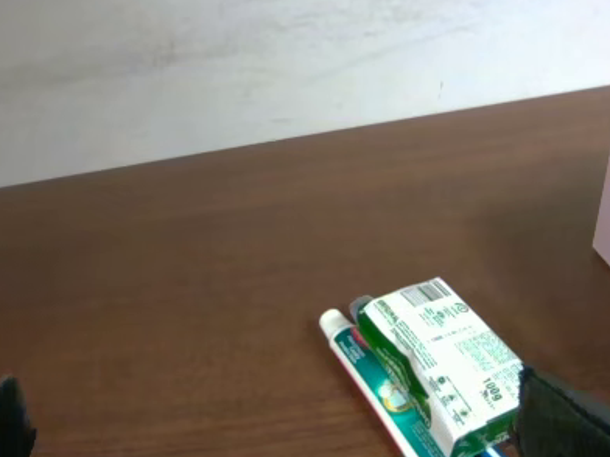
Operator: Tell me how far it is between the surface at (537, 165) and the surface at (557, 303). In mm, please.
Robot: 189 millimetres
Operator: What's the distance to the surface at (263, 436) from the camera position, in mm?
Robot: 281 millimetres
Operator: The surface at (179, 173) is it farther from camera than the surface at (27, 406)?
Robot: yes
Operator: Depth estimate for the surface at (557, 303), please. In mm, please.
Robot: 330 millimetres
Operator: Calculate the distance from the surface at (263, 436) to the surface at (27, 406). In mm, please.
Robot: 166 millimetres
